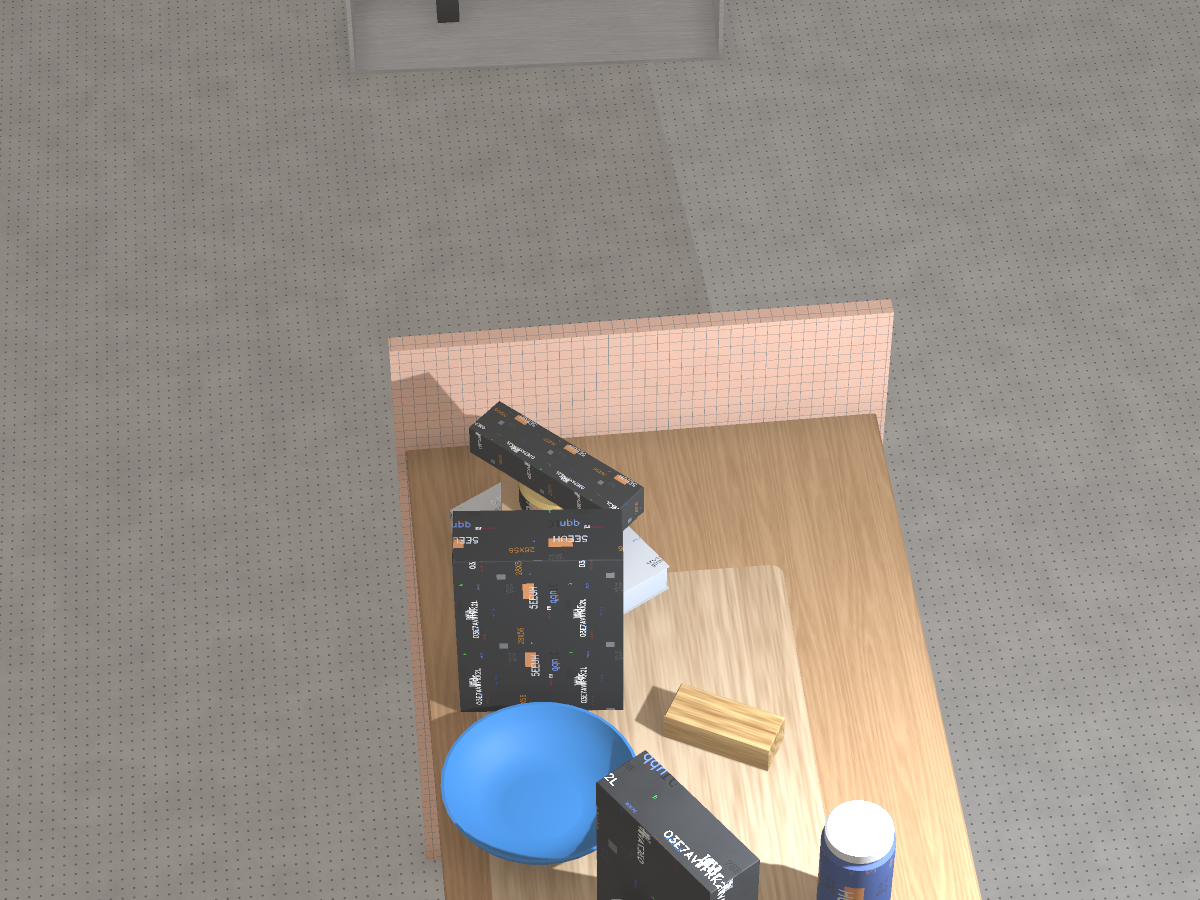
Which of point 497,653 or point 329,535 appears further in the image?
point 329,535

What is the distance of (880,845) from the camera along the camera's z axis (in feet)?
10.021

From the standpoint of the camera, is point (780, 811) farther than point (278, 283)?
No

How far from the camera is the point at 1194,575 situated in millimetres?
4435

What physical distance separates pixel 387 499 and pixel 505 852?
4.496 feet

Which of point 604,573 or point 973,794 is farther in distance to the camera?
point 973,794

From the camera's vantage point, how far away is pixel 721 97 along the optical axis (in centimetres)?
507.5

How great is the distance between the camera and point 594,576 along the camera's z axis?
10.490ft

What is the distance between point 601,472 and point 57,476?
142.0 centimetres

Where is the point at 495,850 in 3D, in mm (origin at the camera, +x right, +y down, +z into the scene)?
(-99, 380, 3208)

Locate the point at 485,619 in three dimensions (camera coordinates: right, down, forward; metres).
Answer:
(-0.110, 0.163, 3.242)

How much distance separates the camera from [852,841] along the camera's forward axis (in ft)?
10.032

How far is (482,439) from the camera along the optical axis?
11.111ft

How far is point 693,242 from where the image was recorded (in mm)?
4864

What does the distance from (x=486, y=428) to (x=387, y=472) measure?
119.1 centimetres

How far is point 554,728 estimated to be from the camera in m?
3.304

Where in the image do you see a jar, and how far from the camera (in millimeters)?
(856, 853), 3049 millimeters

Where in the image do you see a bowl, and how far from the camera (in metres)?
(531, 781), 3.285 metres

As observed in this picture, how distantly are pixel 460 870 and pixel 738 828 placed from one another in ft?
0.887
